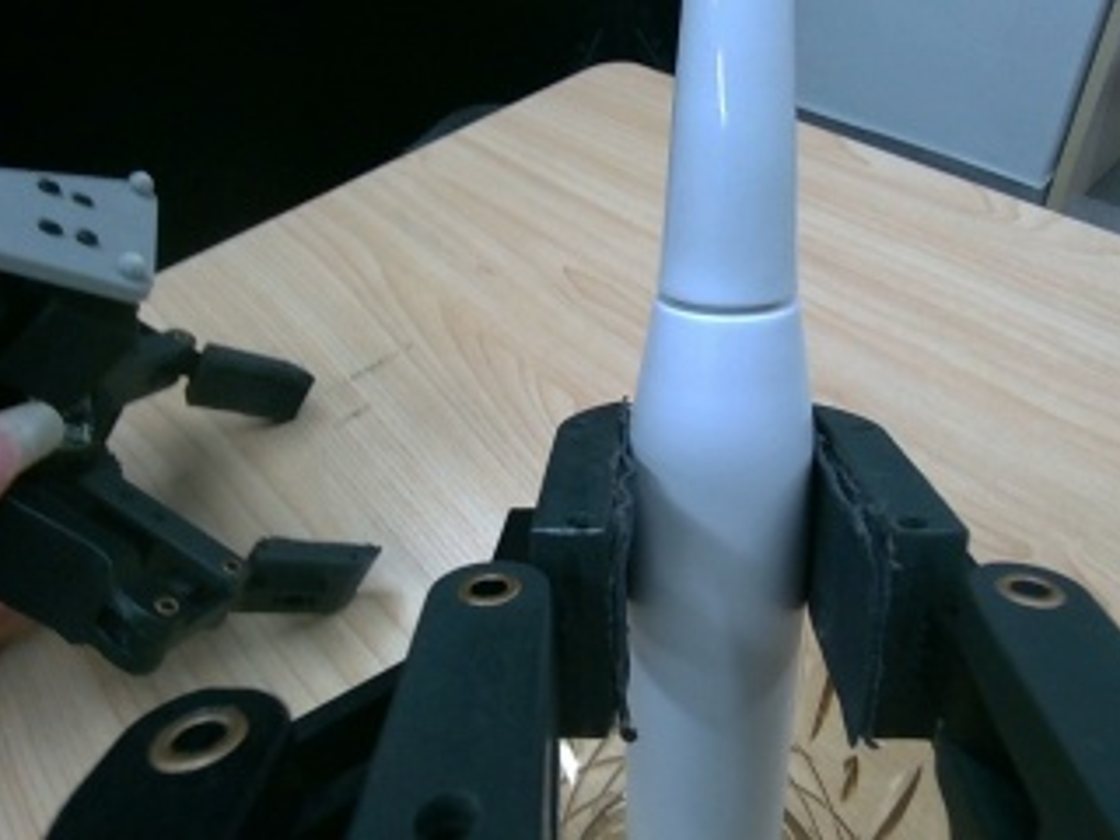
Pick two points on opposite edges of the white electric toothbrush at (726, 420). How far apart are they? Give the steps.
Real span ≈ 2.1 cm
Endpoints: (635, 419), (810, 421)
Span in pixels = sqrt((810 - 635)^2 + (421 - 419)^2) = 175 px
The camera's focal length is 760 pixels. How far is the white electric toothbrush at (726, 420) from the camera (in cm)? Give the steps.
Depth = focal length * real span / span in pixels = 760 * 2.1 / 175 = 9.1 cm
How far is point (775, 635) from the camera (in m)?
0.097
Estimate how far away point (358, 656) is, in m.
0.229
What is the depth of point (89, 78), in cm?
102.1
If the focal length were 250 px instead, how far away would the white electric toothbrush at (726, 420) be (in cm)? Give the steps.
Depth = focal length * real span / span in pixels = 250 * 2.1 / 175 = 3.0 cm
